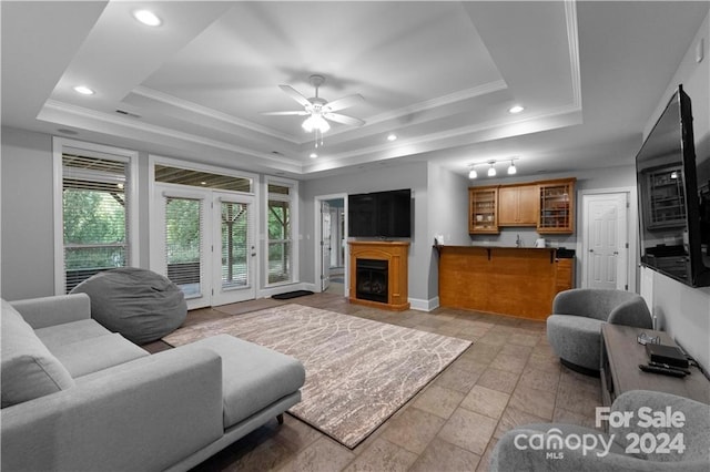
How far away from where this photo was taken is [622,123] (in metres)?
3.28

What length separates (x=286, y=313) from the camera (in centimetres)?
490

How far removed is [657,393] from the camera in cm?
122

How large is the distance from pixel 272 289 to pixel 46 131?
405cm

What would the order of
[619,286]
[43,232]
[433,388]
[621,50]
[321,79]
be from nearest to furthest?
[621,50], [433,388], [321,79], [43,232], [619,286]

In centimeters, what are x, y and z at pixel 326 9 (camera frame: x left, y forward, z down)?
(20, 210, -157)

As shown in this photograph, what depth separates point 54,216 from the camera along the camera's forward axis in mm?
3742

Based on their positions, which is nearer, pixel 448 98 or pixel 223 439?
pixel 223 439

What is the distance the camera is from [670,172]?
1.62 metres

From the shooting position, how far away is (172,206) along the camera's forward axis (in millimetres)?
4844

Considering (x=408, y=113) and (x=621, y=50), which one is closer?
(x=621, y=50)

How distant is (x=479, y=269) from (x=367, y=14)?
4040 mm

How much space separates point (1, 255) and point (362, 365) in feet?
13.8

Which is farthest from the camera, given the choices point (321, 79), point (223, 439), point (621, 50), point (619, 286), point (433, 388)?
point (619, 286)

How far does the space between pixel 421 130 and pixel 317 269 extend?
12.5 ft

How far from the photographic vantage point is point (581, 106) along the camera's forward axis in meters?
2.92

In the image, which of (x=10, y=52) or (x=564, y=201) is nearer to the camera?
(x=10, y=52)

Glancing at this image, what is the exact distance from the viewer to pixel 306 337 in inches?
148

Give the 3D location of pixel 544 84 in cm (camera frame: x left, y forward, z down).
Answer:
(-170, 274, -136)

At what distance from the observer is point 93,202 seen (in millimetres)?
4121

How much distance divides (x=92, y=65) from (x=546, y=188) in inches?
272

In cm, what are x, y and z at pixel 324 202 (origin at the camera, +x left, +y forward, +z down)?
(69, 692, -77)

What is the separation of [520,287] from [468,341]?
5.37 ft
